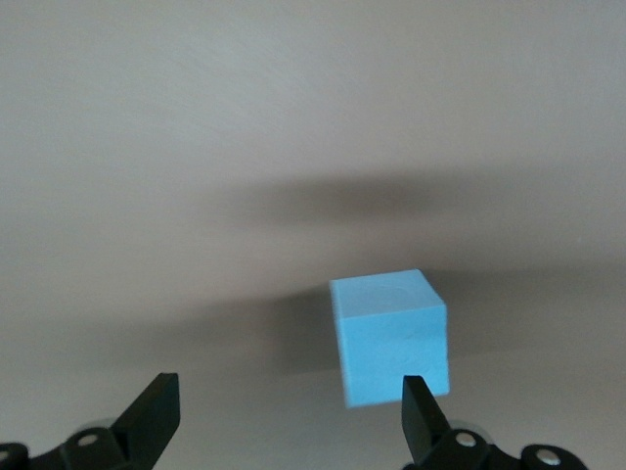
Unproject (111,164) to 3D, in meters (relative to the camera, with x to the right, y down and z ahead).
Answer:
(-0.118, -0.043, 0.217)

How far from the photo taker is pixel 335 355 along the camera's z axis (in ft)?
0.85

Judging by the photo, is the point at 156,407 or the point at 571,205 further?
the point at 571,205

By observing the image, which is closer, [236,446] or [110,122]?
[110,122]

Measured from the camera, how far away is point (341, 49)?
0.20 meters

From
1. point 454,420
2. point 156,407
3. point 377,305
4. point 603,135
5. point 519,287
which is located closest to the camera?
point 156,407

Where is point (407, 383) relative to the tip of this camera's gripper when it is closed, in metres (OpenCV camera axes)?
(0.044, -0.009, -0.025)

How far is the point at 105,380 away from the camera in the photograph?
0.857ft

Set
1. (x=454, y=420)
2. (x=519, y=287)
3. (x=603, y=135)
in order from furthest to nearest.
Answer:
(x=454, y=420)
(x=519, y=287)
(x=603, y=135)

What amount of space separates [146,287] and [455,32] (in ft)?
0.77

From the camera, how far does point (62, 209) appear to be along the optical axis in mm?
224

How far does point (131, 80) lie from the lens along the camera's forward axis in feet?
0.67

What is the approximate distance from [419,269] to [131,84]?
0.20 metres

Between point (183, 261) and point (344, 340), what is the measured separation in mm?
115

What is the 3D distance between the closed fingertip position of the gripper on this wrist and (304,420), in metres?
0.13

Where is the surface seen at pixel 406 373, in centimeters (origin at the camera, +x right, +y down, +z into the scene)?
(4.5, 6.7, 18.8)

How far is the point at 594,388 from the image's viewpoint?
0.27m

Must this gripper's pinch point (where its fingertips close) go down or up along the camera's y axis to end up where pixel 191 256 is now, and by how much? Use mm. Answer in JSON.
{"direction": "up", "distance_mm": 52}

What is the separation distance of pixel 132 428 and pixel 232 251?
13.0 cm

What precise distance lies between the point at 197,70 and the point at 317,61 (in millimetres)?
65

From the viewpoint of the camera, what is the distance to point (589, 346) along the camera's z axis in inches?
10.25

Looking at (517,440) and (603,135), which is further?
(517,440)

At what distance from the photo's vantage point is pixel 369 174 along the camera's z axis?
8.76 inches

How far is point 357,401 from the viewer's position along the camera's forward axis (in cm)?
19.1

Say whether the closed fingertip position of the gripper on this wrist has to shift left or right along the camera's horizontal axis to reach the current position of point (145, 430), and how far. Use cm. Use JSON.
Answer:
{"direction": "left", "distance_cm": 4.5}

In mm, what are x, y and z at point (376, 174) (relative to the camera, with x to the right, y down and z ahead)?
(35, -38, 223)

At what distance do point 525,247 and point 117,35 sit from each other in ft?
0.87
